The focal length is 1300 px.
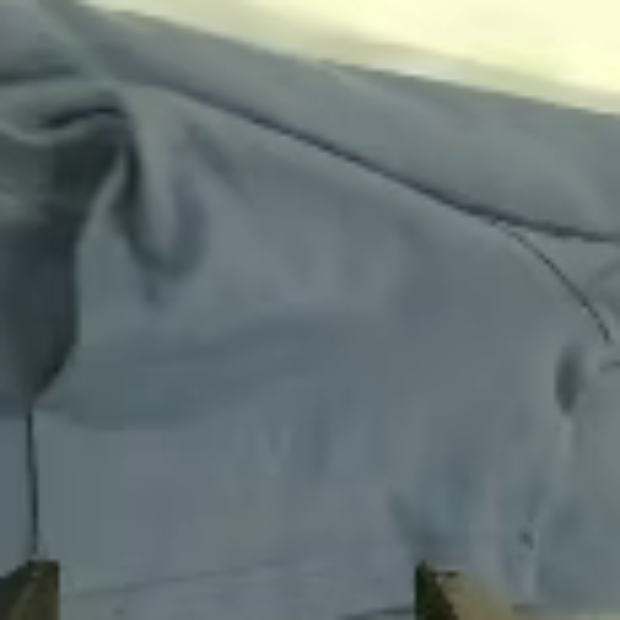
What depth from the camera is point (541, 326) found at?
0.425m

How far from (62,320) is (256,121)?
8.1 cm

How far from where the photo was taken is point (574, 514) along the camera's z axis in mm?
436

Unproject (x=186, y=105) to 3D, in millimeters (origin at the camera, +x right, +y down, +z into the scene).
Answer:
(-34, -57, 364)

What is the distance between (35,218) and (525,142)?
0.160m

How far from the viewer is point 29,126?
343mm

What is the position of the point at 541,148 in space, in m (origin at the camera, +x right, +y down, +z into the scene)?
(0.073, -0.051, 0.420)

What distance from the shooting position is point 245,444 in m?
0.379

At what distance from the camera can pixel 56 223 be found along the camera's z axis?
1.145 feet

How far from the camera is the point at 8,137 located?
0.341 meters

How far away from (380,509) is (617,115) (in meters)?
0.151

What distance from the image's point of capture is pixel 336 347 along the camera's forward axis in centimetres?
39.1

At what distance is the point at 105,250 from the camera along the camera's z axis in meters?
0.356

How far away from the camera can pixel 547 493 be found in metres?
0.431

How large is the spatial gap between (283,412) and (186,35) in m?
0.111

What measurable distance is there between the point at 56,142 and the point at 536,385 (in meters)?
0.176

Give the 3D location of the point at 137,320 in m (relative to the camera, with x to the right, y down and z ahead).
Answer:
(-0.048, 0.003, 0.361)

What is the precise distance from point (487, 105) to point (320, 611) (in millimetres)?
165
